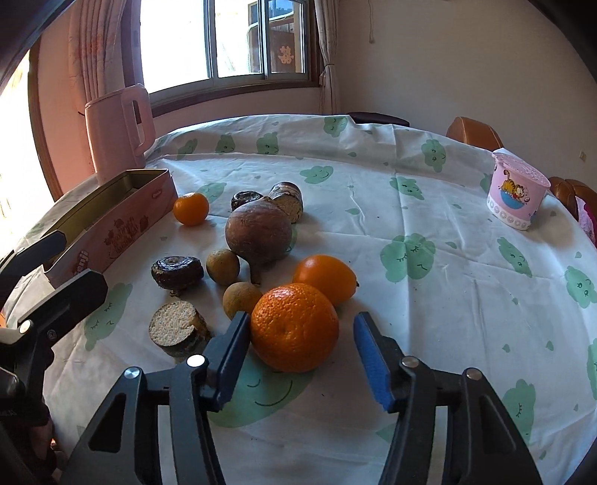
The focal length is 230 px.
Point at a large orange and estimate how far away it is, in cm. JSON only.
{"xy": [295, 329], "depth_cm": 10.0}
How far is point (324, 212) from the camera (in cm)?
22.9
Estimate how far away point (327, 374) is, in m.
0.115
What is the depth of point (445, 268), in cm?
16.7
